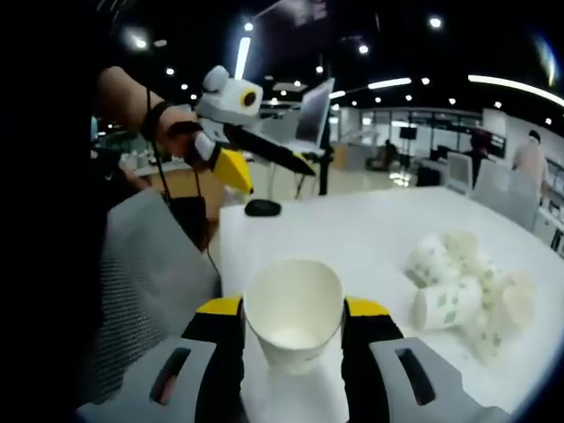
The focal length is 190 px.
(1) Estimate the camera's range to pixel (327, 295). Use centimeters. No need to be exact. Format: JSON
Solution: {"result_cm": 11}
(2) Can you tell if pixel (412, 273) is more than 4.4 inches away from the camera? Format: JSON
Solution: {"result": true}
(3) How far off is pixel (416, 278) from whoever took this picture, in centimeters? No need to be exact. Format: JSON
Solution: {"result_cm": 25}
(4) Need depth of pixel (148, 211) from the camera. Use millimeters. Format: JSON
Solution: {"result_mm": 186}
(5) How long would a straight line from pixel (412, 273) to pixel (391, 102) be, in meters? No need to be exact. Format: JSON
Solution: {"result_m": 6.09}
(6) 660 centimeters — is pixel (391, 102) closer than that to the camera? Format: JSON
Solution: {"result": true}
